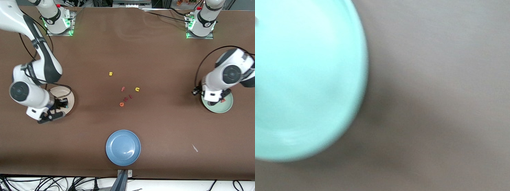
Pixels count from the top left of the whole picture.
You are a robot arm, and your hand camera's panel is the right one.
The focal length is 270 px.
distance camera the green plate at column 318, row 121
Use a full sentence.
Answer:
The green plate at column 318, row 121 is at a depth of 265 mm.
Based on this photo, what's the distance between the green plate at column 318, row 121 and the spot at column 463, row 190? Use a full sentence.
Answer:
A string stretched from the green plate at column 318, row 121 to the spot at column 463, row 190 would measure 166 mm.
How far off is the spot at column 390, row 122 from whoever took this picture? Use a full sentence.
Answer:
From the viewpoint of this photo, the spot at column 390, row 122 is 268 mm away.
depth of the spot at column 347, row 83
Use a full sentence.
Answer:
Along the camera's viewing axis, the spot at column 347, row 83 is 252 mm out.
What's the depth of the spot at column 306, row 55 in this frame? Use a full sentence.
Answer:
Relative to the camera, the spot at column 306, row 55 sits at a depth of 259 mm.
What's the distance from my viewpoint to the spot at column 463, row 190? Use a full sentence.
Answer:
The spot at column 463, row 190 has a depth from the camera of 272 mm.
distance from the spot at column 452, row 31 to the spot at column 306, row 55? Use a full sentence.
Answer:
The distance of the spot at column 452, row 31 from the spot at column 306, row 55 is about 137 mm.
